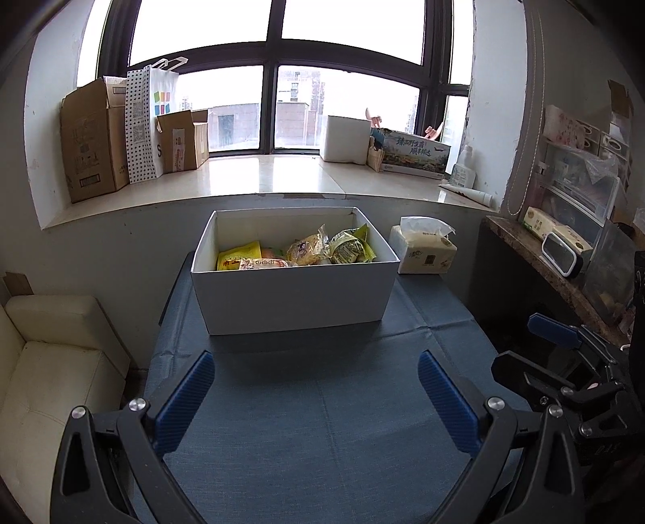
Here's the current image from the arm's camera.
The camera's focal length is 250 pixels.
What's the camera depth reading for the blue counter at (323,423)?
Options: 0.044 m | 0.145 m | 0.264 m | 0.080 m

0.264 m

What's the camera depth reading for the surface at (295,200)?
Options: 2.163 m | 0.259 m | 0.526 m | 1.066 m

0.526 m

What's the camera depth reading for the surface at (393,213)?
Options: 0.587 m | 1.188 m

0.587 m

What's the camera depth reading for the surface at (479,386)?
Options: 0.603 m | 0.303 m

0.303 m

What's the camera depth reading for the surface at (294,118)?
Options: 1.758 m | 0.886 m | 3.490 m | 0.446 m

0.886 m

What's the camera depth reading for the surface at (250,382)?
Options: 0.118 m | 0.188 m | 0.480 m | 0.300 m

0.300 m

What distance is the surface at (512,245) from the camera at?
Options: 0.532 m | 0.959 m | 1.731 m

0.532 m

